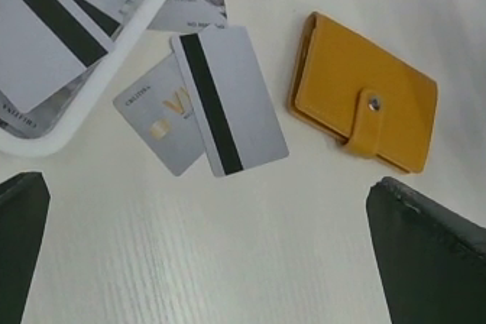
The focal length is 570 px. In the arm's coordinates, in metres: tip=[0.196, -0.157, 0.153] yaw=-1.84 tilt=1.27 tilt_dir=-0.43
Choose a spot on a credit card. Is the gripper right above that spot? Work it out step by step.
Credit card: pixel (194, 6)
Spot straight below the gripper: (74, 254)
Gap right in the image ≈ 0.059 m
Gap up in the image ≈ 0.149 m
Image right, in the arm's axes = (cos(yaw), sin(yaw)) = (cos(-1.84), sin(-1.84)) = (-0.266, -0.964)
Image up, in the arm's axes = (-sin(yaw), cos(yaw)) = (0.964, -0.266)
Move = gap right * image right + gap up * image up = 0.059 * (-0.266, -0.964) + 0.149 * (0.964, -0.266) = (0.128, -0.097) m
Goal = tip + move = (0.196, -0.157) + (0.128, -0.097) = (0.324, -0.254) m
Length of the move = sqrt(0.128^2 + (-0.097)^2) = 0.161 m
Lined up (within 0.02 m)? 0.161 >= 0.02, so no
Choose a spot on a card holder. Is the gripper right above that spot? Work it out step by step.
Card holder: pixel (357, 93)
Spot straight below the gripper: (74, 254)
Gap right in the image ≈ 0.167 m
Gap up in the image ≈ 0.106 m
Image right, in the arm's axes = (cos(yaw), sin(yaw)) = (cos(-1.84), sin(-1.84)) = (-0.266, -0.964)
Image up, in the arm's axes = (-sin(yaw), cos(yaw)) = (0.964, -0.266)
Move = gap right * image right + gap up * image up = 0.167 * (-0.266, -0.964) + 0.106 * (0.964, -0.266) = (0.058, -0.189) m
Goal = tip + move = (0.196, -0.157) + (0.058, -0.189) = (0.254, -0.346) m
Length of the move = sqrt(0.058^2 + (-0.189)^2) = 0.198 m
Lined up (within 0.02 m)? 0.198 >= 0.02, so no
